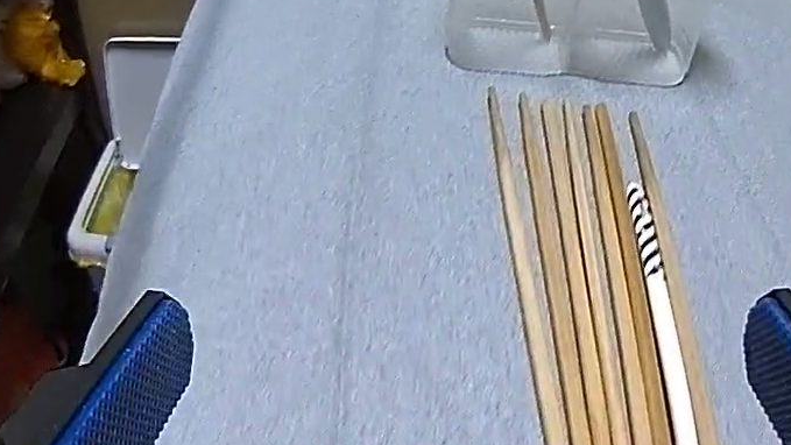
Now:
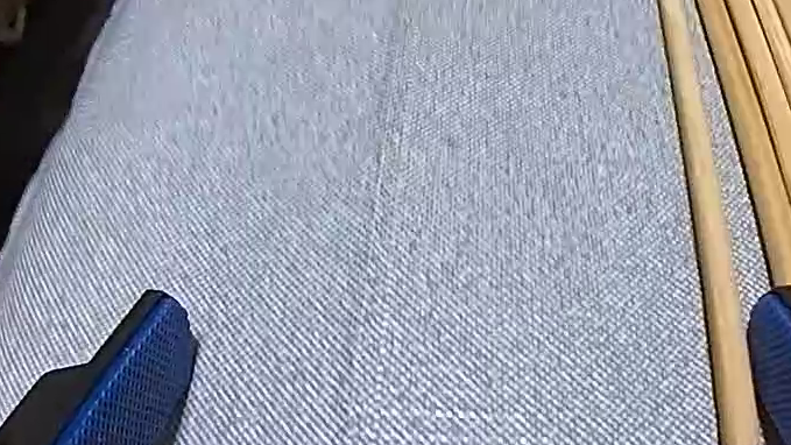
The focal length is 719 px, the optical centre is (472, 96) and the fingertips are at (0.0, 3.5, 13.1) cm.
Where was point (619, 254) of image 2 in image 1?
[479, 438]
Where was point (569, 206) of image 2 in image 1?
[450, 409]
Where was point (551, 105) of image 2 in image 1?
[442, 340]
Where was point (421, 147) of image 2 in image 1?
[363, 371]
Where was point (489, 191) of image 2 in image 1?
[404, 399]
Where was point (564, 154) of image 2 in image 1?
[449, 374]
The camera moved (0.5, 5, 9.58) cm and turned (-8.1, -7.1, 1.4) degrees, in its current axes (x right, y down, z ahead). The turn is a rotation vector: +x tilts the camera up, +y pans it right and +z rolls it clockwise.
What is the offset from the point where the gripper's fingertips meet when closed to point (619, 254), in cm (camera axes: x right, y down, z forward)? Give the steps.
Same point in image 1: (479, 438)
Lens distortion: too large to triangulate
Depth ≈ 12.8 cm
Right of the camera = (x − centre x) × depth / focal length = (619 − 472) × 12.8 / 719 = 2.6 cm
Down from the camera = (y − centre y) × depth / focal length = (254 − 96) × 12.8 / 719 = 2.8 cm
From the fingertips = (right, down, depth) − fingertips = (2.6, 2.8, 12.8) − (0.0, 3.5, 13.1) = (2.6, -0.7, -0.3) cm
Would closing now pinch that exact spot? maybe
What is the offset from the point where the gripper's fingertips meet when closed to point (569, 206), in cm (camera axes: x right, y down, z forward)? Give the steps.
Same point in image 1: (450, 409)
Lens distortion: too large to triangulate
Depth ≈ 13.7 cm
Right of the camera = (x − centre x) × depth / focal length = (569 − 472) × 13.7 / 719 = 1.8 cm
Down from the camera = (y − centre y) × depth / focal length = (206 − 96) × 13.7 / 719 = 2.1 cm
From the fingertips = (right, down, depth) − fingertips = (1.8, 2.1, 13.7) − (0.0, 3.5, 13.1) = (1.8, -1.4, 0.6) cm
Would closing now pinch that exact spot? maybe
